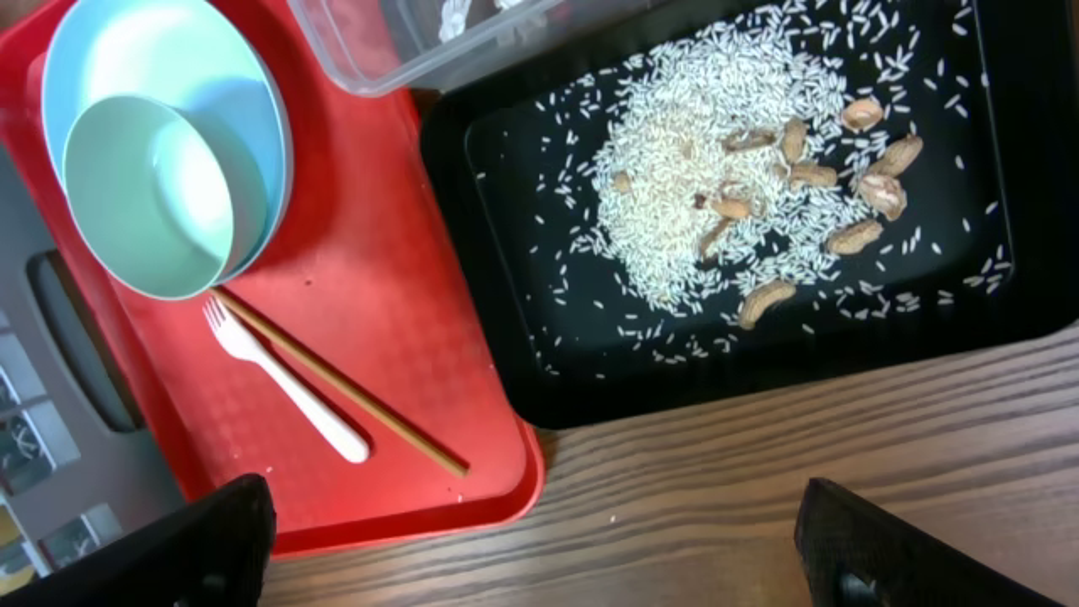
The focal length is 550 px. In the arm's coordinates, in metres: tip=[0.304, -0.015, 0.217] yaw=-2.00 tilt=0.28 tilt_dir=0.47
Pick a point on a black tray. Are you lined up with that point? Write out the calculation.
Black tray: pixel (484, 127)
Going straight down, the gripper lands at: (623, 266)
Error right in the image ≈ -0.081 m
Error up in the image ≈ 0.075 m
Image right, in the arm's axes = (cos(yaw), sin(yaw)) = (cos(-2.00), sin(-2.00)) = (-0.416, -0.909)
Image up, in the arm's axes = (-sin(yaw), cos(yaw)) = (0.909, -0.416)
Move = error right × image right + error up × image up = -0.081 × (-0.416, -0.909) + 0.075 × (0.909, -0.416) = (0.102, 0.042) m
Goal = tip + move = (0.304, -0.015) + (0.102, 0.042) = (0.406, 0.027) m
Length of the move = √(0.102² + 0.042²) = 0.110 m
Lined up (within 0.02 m)? 0.110 ≥ 0.02, so no
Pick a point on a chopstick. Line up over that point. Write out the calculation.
Chopstick: pixel (253, 319)
Going straight down, the gripper lands at: (623, 266)
Error right in the image ≈ -0.249 m
Error up in the image ≈ -0.049 m
Image right, in the arm's axes = (cos(yaw), sin(yaw)) = (cos(-2.00), sin(-2.00)) = (-0.416, -0.909)
Image up, in the arm's axes = (-sin(yaw), cos(yaw)) = (0.909, -0.416)
Move = error right × image right + error up × image up = -0.249 × (-0.416, -0.909) + (-0.049) × (0.909, -0.416) = (0.059, 0.247) m
Goal = tip + move = (0.304, -0.015) + (0.059, 0.247) = (0.363, 0.232) m
Length of the move = √(0.059² + 0.247²) = 0.254 m
Lined up before the move (within 0.02 m)? 0.254 ≥ 0.02, so no
